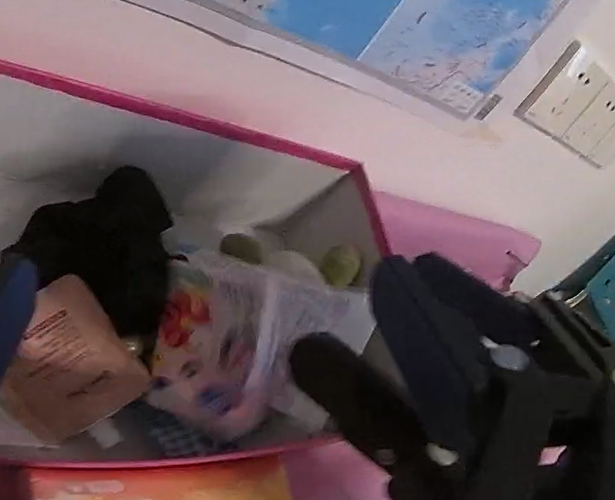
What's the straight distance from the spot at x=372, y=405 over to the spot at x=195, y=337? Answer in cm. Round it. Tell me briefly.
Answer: Measured in 3D, the distance from the spot at x=372, y=405 to the spot at x=195, y=337 is 13 centimetres.
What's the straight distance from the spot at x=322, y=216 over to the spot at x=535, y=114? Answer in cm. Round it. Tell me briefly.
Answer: Measured in 3D, the distance from the spot at x=322, y=216 to the spot at x=535, y=114 is 22 centimetres.
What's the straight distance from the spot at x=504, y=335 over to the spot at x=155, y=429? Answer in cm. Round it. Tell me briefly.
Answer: Measured in 3D, the distance from the spot at x=504, y=335 to the spot at x=155, y=429 is 17 centimetres.
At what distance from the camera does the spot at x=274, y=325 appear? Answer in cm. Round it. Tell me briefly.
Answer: From the lens, the spot at x=274, y=325 is about 22 centimetres away.
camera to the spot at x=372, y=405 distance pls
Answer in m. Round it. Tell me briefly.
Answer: In this image, the depth of the spot at x=372, y=405 is roughly 0.11 metres.
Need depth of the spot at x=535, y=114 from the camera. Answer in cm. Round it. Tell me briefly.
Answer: The depth of the spot at x=535, y=114 is 38 centimetres.
